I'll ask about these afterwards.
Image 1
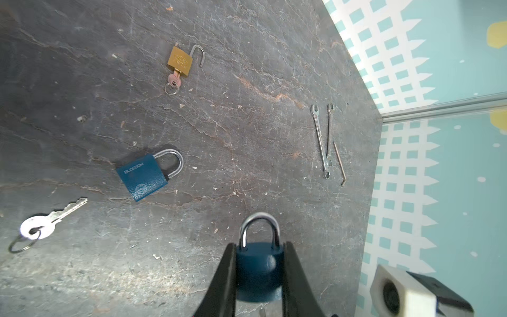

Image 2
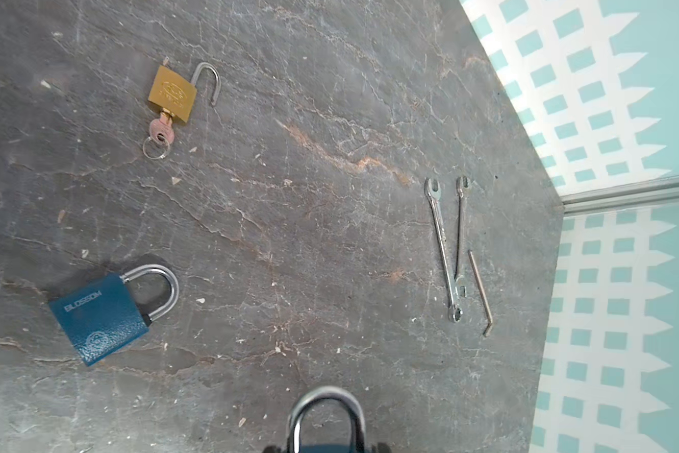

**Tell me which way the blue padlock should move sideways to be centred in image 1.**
right

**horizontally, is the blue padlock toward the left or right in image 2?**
left

